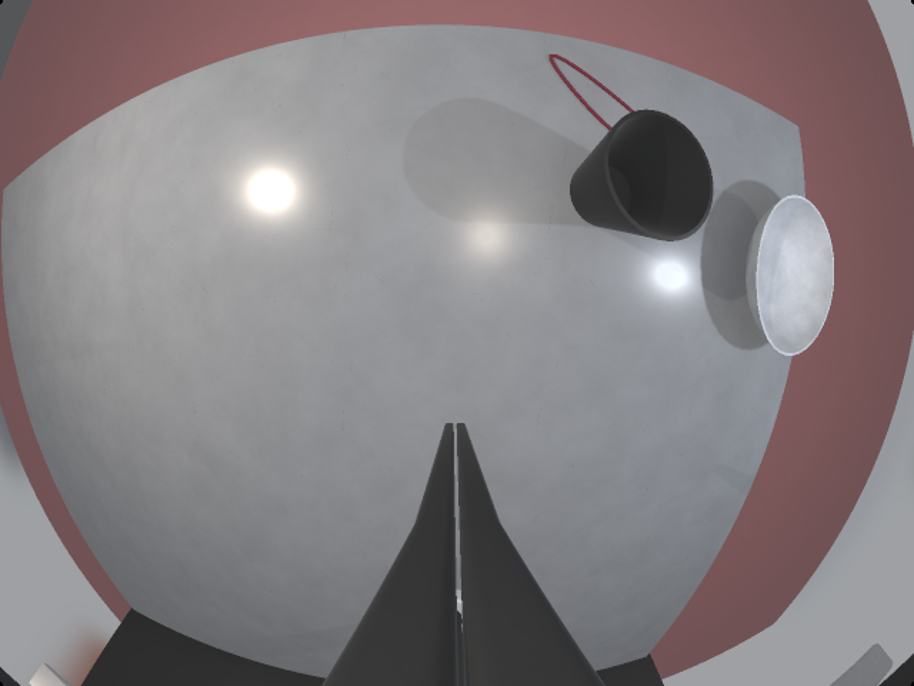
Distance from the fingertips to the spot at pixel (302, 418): 27 cm.
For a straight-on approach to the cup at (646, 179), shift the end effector 16 cm to the right and 13 cm up.
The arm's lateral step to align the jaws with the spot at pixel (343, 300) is 10 cm to the left.
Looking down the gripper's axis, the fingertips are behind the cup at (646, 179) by 17 cm.
